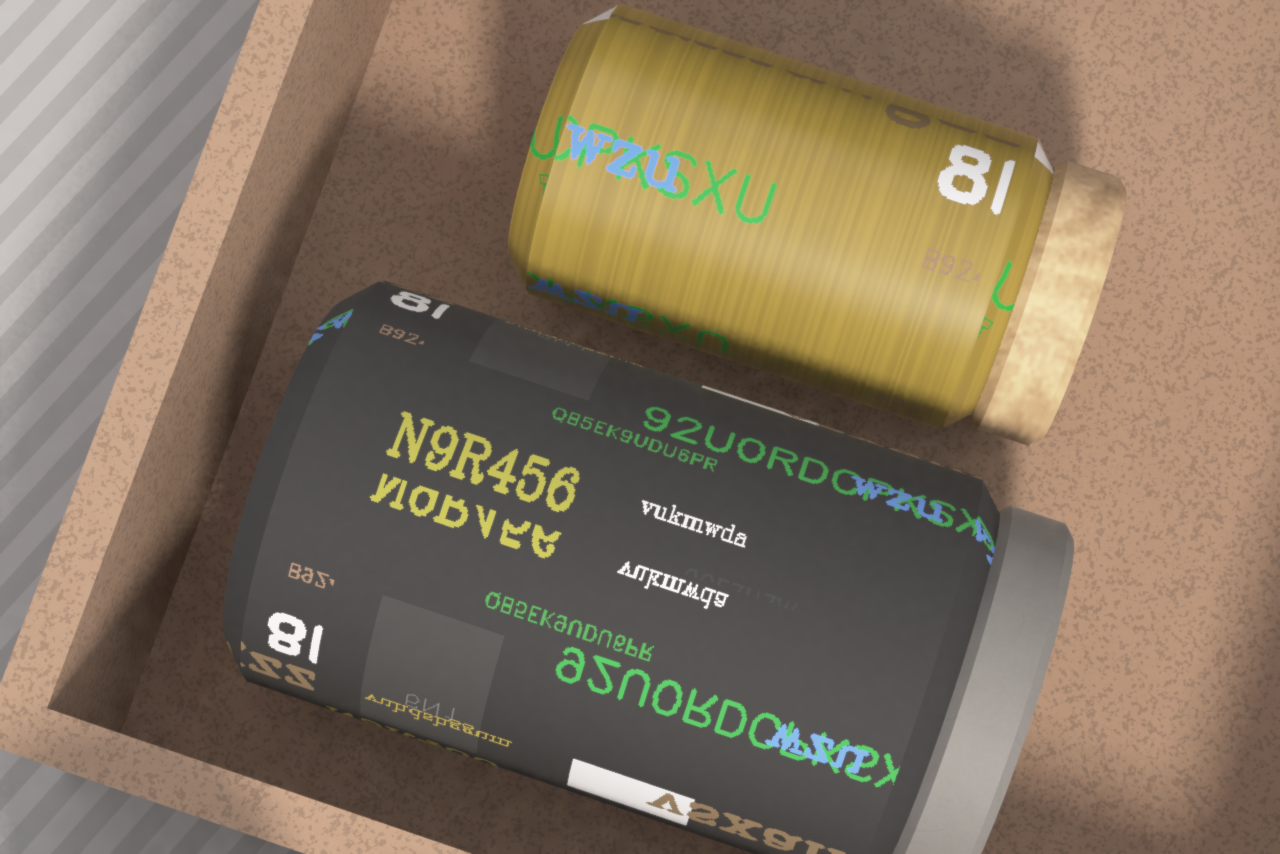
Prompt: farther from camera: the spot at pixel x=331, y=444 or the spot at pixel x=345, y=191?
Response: spot at pixel x=345, y=191

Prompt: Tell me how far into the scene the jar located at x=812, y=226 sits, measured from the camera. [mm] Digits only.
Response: 542

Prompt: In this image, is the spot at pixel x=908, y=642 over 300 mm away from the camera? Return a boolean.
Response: True

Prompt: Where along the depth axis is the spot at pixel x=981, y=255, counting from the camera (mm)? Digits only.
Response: 540

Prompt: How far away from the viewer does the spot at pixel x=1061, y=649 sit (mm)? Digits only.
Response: 588

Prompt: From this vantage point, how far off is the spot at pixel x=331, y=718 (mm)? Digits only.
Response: 586

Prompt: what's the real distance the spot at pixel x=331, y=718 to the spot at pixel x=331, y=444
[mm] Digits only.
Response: 94

